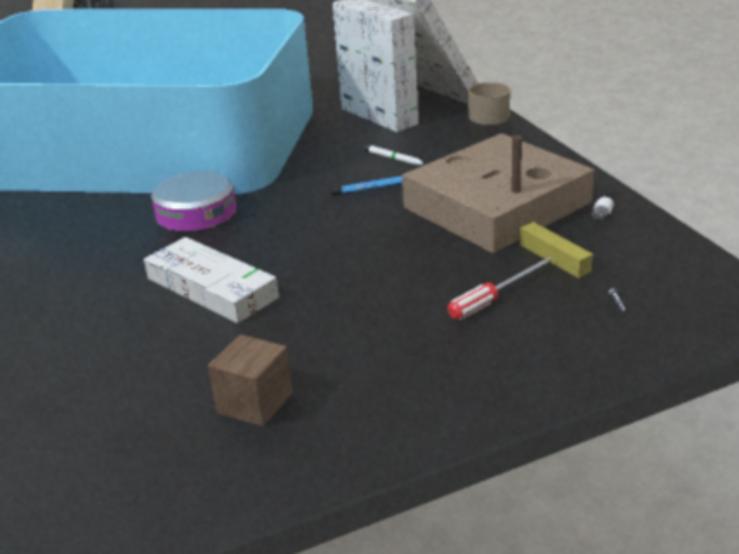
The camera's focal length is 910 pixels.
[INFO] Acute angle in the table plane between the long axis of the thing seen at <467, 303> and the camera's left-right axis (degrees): 38
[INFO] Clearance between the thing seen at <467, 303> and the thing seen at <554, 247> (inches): 0.2
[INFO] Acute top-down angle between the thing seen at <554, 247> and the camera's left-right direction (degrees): 56
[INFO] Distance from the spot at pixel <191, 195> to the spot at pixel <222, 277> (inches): 6.2
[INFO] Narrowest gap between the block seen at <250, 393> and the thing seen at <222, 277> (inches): 3.3
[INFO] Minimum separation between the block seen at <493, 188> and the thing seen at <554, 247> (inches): 0.3
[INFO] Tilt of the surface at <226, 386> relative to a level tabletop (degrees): 90
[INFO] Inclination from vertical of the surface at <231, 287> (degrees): 89
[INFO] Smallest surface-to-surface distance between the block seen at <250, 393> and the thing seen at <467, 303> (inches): 6.3
